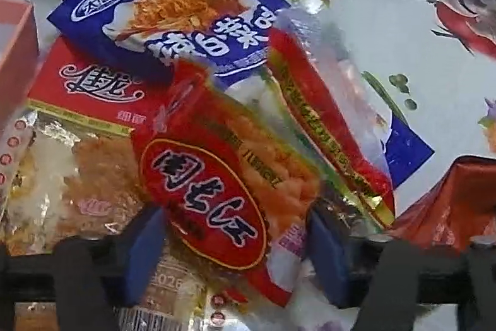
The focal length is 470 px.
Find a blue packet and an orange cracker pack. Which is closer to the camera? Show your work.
Blue packet: at (137, 18), depth ≈ 21.8 cm
Orange cracker pack: at (236, 192), depth ≈ 14.9 cm
Depths: 14.9 < 21.8
Answer: orange cracker pack
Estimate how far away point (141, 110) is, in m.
0.21
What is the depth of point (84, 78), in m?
0.21
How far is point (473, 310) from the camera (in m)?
0.07
